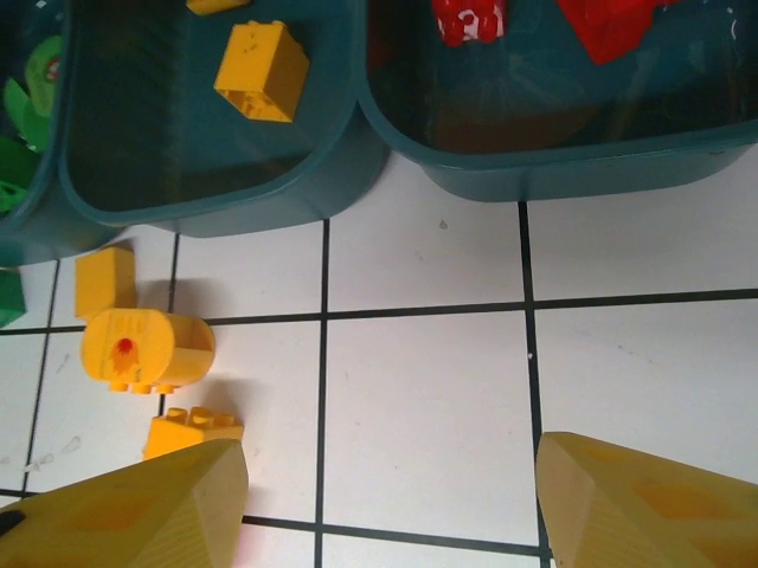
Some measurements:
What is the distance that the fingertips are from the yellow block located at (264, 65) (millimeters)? Measured at the fingertips, my distance to the yellow block located at (264, 65) is 218 mm.
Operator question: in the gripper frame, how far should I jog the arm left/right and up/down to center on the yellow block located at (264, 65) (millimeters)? The in-plane displacement from the gripper axis to the yellow block located at (264, 65) amounts to 61 mm left and 69 mm up.
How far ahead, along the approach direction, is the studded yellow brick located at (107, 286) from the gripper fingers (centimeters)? The approach depth from the fingertips to the studded yellow brick located at (107, 286) is about 17.6 cm.
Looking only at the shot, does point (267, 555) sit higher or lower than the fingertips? Point (267, 555) is lower in the shot.
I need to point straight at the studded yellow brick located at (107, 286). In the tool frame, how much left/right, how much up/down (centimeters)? Aligning the claw with the studded yellow brick located at (107, 286) in the tool frame takes 16.2 cm left and 4.8 cm down.
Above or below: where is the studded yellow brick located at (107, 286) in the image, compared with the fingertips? In the image, the studded yellow brick located at (107, 286) is above the fingertips.
